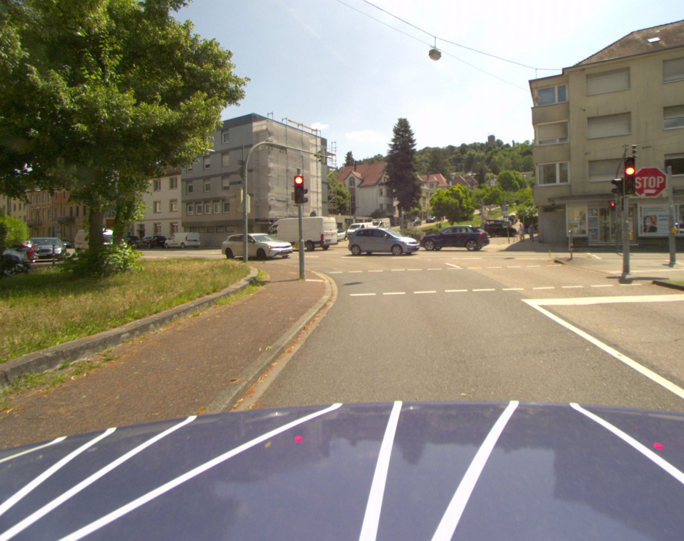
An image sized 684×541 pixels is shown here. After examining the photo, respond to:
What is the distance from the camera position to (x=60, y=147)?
8.78 metres

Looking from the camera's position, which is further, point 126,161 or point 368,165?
point 368,165

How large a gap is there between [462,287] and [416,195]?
6103 centimetres

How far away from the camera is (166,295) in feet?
25.4

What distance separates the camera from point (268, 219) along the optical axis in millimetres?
40016

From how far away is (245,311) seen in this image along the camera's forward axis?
7.34 m

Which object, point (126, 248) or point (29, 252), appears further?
point (29, 252)

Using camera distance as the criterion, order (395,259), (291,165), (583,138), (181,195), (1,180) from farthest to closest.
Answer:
(181,195)
(291,165)
(583,138)
(395,259)
(1,180)

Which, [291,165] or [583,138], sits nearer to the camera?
[583,138]

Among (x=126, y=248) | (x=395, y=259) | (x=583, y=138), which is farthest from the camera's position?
(x=583, y=138)

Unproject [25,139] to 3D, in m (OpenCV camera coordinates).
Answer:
(-8.00, -3.45, 10.03)

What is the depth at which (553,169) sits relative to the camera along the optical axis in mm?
24588

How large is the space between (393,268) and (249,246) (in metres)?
9.33

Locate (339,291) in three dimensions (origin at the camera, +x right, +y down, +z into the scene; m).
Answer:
(0.02, 0.54, 9.44)

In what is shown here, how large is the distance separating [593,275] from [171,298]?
11170mm

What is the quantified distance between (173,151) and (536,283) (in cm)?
1052

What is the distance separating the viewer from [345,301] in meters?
8.20

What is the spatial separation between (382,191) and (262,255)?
2270 inches

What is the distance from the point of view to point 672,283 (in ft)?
25.0

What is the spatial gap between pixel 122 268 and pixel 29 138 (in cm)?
396

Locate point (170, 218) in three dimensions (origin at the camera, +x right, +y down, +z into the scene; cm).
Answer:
(-2230, -729, 5013)

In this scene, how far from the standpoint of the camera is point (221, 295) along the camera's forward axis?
8042 millimetres

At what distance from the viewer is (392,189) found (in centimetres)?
6932
